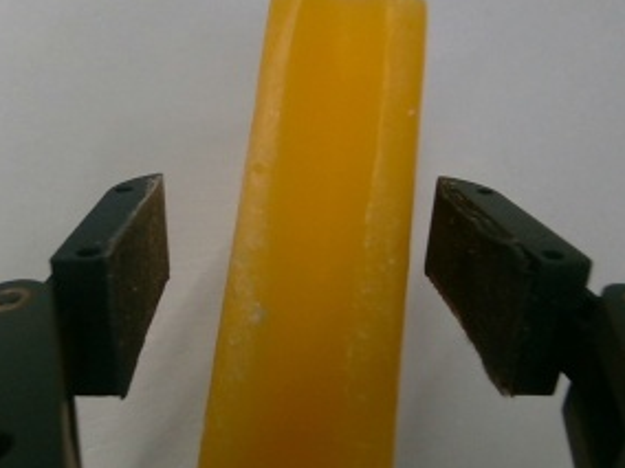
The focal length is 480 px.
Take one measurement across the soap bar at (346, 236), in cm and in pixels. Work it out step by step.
Actual span ~ 3.0 cm
Endpoints: (237, 228), (408, 241)
Span in the image = sqrt((408 - 237)**2 + (241 - 228)**2) = 171 px
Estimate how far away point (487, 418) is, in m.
0.14
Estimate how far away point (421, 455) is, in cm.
13.6
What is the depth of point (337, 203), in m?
0.08
